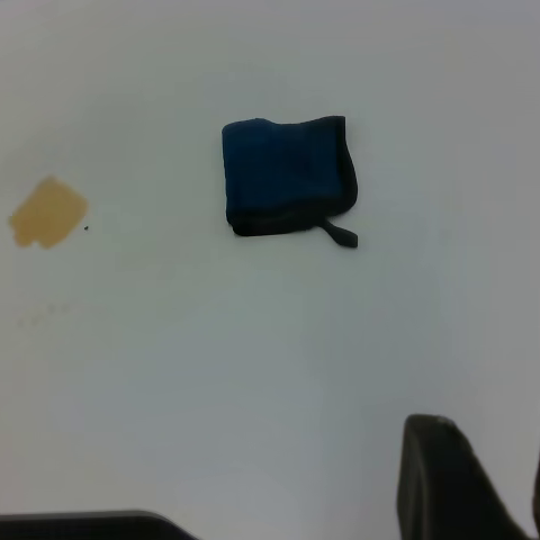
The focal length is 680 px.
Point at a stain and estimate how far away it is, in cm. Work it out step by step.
Position in the image: (54, 208)
Edges: (21, 247), (71, 189)
Span in the image = √((71 − 21)² + (247 − 189)²) = 77 px
Real span ≈ 6.9 cm
Depth = focal length × real span ÷ span in the image = 680 × 6.9 ÷ 77 = 60.9 cm
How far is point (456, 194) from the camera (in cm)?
56.3
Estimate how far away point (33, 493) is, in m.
0.476
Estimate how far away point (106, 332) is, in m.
0.535
